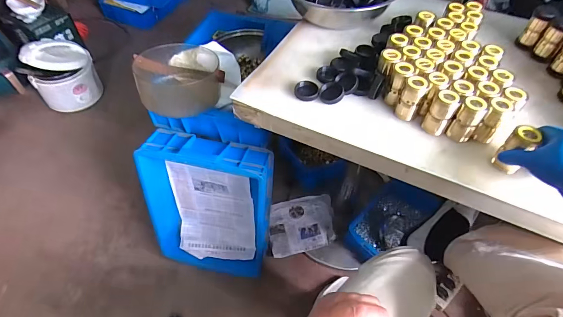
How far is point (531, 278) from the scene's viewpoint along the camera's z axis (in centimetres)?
48.1

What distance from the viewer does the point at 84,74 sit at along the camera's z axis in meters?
1.602

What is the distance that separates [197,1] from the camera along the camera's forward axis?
217.8 cm

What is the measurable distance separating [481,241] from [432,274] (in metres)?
0.115

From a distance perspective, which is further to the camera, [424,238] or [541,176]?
[424,238]

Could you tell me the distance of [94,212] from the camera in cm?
135.3

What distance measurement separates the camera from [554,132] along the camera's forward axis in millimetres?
463

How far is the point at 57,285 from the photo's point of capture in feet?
3.787

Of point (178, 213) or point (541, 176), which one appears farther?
point (178, 213)

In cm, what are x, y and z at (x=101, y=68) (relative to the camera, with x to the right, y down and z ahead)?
(-123.4, -61.9, 227.9)

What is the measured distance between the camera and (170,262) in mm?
1196

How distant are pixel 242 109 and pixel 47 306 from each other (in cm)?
104.8

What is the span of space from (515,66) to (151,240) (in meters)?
1.240

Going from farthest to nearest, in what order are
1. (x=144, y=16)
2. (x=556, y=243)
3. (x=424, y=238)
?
(x=144, y=16) → (x=424, y=238) → (x=556, y=243)

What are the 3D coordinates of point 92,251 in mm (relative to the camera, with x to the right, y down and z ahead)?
(-685, 338, 1202)

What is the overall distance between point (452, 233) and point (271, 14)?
189.2 centimetres

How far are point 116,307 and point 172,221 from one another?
12.63 inches

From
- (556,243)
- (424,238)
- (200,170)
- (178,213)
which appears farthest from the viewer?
(178,213)

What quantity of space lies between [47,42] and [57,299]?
3.651 feet

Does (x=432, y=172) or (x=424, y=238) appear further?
(x=424, y=238)

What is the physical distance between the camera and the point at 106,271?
115.2cm

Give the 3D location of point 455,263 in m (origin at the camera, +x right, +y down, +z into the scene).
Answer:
(0.336, 0.202, 0.642)

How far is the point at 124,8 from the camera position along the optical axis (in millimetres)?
2065
